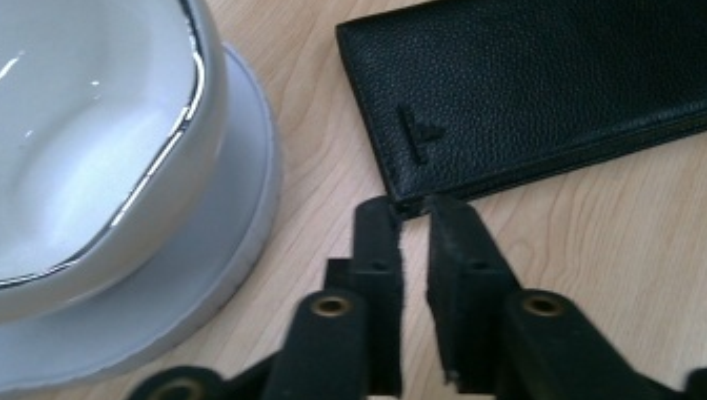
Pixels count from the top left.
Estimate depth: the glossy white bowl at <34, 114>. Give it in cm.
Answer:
18.7
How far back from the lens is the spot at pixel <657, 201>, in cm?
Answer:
17.8
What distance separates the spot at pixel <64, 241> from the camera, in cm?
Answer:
17.5
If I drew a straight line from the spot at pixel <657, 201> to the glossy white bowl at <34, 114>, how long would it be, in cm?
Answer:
25.2
